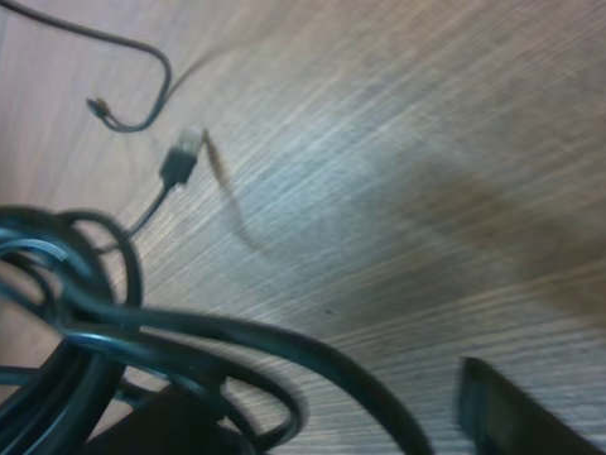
* **gripper-frame in-plane TCP move to the small plug seen at <181, 158>:** 9.7 cm to the left, 0.9 cm up
* **fingertip approach offset of the small plug seen at <181, 158>:** 15.8 cm
